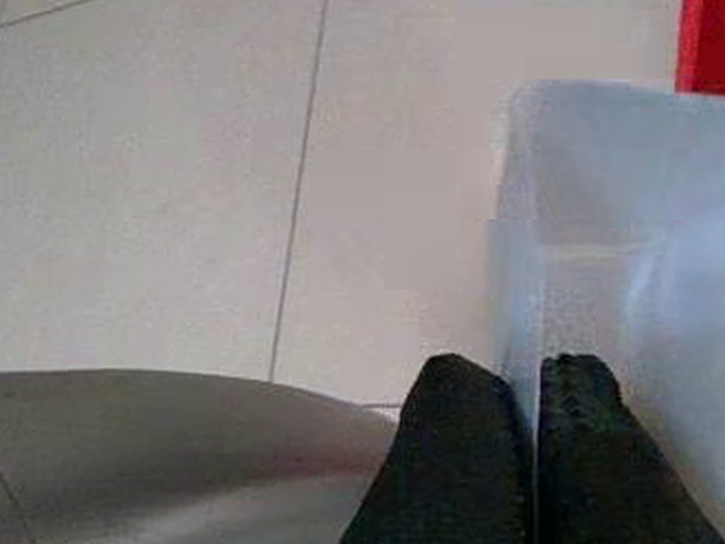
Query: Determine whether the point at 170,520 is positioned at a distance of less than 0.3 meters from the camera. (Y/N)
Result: Y
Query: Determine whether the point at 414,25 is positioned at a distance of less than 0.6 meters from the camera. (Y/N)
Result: N
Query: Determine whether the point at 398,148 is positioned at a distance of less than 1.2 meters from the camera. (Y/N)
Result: Y
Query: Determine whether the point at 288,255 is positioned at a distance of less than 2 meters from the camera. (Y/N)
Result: Y
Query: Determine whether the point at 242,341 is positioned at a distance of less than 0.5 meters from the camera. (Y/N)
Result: N
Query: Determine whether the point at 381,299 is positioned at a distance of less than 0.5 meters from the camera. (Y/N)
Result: N
